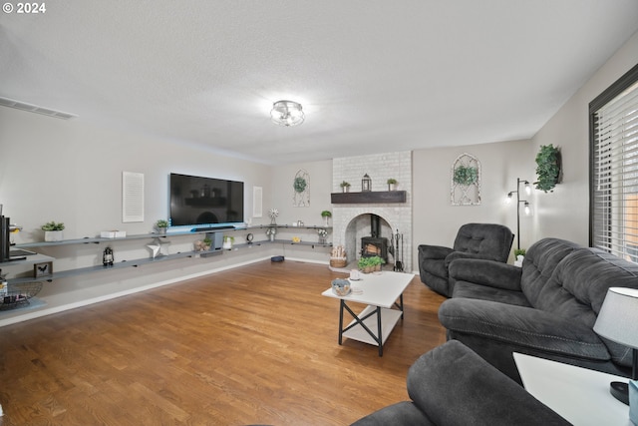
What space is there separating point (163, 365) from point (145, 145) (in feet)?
11.0

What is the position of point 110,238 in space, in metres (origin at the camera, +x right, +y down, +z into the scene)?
(-2.80, 0.35, 3.45)

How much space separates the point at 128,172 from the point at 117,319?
6.91 feet

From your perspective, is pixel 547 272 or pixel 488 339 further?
pixel 547 272

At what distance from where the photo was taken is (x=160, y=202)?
4.24 m

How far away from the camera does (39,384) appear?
189 centimetres

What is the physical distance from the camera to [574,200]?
2.50 meters

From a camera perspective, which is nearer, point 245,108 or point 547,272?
point 547,272

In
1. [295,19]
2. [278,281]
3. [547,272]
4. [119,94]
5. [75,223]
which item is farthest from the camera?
[278,281]

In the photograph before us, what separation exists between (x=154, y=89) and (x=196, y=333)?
2.43 metres

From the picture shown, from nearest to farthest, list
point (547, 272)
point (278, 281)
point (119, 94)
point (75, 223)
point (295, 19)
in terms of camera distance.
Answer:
point (295, 19)
point (547, 272)
point (119, 94)
point (75, 223)
point (278, 281)

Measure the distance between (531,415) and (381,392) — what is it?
129cm

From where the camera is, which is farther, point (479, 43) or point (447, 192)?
point (447, 192)

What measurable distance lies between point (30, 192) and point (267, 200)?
4.20m

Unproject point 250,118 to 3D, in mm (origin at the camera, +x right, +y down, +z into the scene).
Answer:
(-839, -1163, 3154)

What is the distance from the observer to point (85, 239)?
3.27 metres

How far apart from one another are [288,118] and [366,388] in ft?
8.19

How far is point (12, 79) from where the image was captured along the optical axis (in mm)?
2209

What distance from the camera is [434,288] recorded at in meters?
3.78

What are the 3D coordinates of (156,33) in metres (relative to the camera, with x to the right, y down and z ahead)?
(-1.05, -1.16, 1.66)

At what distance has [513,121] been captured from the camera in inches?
131

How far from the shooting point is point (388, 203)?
524 centimetres

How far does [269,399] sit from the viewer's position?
1746mm
